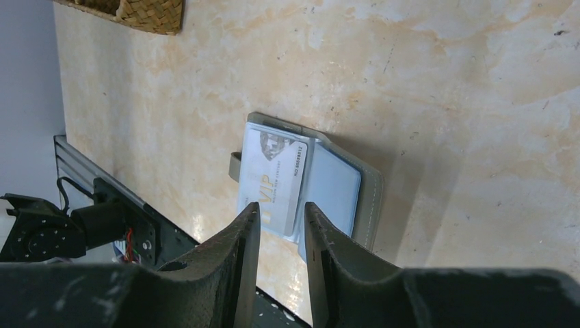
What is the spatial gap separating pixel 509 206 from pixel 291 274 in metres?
0.184

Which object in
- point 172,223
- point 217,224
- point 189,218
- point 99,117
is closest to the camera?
point 217,224

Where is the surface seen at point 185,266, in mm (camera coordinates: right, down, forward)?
(-25, 24, 70)

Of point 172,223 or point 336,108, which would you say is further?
point 172,223

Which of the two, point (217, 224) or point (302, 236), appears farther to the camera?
point (217, 224)

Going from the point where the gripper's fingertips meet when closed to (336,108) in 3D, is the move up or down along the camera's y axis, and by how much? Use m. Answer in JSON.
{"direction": "up", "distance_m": 0.063}

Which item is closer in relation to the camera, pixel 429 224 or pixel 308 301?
pixel 429 224

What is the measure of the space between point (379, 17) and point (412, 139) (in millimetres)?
82

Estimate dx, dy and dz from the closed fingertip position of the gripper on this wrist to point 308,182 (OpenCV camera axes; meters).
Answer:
(0.018, -0.008, 0.082)

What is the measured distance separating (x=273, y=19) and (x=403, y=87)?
12.0cm

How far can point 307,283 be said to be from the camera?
0.268 meters

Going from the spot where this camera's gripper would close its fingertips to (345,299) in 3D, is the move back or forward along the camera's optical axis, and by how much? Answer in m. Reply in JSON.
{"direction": "back", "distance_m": 0.098}

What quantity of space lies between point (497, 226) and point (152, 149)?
1.237 feet

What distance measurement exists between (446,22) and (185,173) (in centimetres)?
29.7

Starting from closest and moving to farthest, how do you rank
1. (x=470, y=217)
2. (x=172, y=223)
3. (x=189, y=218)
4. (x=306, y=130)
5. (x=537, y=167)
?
(x=537, y=167)
(x=470, y=217)
(x=306, y=130)
(x=189, y=218)
(x=172, y=223)

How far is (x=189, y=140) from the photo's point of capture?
336 millimetres

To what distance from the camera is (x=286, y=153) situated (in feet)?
0.781

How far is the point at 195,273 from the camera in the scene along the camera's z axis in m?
0.063

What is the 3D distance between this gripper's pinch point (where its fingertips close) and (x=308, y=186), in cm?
8.7

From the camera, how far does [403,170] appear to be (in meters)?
0.198

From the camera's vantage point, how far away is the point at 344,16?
203 millimetres

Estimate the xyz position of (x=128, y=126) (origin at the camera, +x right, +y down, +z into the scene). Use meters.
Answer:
(-0.229, -0.057, 0.416)

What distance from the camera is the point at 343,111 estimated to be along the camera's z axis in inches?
8.50

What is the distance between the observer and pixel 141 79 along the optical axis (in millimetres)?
375

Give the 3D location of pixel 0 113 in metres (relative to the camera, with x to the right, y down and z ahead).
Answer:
(-0.533, -0.096, 0.538)

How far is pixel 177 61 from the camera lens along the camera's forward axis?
324mm
